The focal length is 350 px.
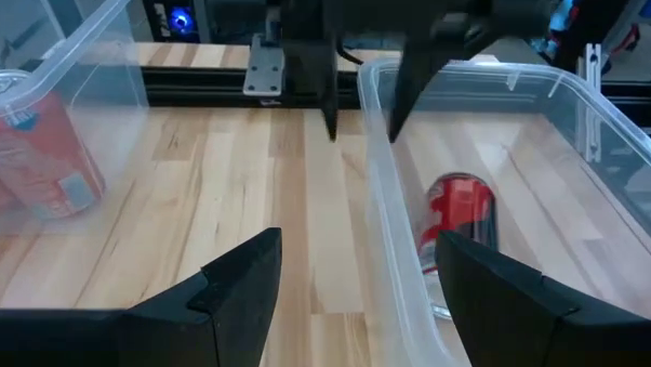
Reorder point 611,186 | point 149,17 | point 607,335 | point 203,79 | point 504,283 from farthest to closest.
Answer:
point 149,17 → point 203,79 → point 611,186 → point 504,283 → point 607,335

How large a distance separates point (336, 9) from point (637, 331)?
179 mm

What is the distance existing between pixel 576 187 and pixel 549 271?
14.4 centimetres

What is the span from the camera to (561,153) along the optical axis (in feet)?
1.499

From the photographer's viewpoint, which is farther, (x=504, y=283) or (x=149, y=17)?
(x=149, y=17)

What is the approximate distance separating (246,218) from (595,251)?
0.352 metres

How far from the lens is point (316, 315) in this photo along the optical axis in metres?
0.283

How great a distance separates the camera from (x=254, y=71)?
50.1 cm

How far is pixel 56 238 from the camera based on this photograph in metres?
0.316

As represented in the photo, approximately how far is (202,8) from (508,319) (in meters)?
1.891

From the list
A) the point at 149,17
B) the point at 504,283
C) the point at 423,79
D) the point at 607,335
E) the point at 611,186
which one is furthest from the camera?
the point at 149,17

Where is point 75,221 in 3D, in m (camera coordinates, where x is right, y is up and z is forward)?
(-0.237, -0.036, 0.330)

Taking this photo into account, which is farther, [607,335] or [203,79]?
[203,79]

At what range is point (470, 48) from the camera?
0.196 meters

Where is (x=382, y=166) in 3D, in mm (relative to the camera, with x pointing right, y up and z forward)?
(40, 12, 250)

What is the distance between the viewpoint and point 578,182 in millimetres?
419

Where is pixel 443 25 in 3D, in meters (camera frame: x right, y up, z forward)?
(0.066, 0.088, 0.193)

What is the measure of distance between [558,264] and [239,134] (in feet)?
1.232

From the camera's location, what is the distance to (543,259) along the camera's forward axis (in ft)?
1.102

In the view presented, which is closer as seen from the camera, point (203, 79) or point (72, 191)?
point (72, 191)

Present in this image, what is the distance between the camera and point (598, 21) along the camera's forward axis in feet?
1.393

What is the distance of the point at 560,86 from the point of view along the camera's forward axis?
0.473m

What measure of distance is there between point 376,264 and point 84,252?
261 mm
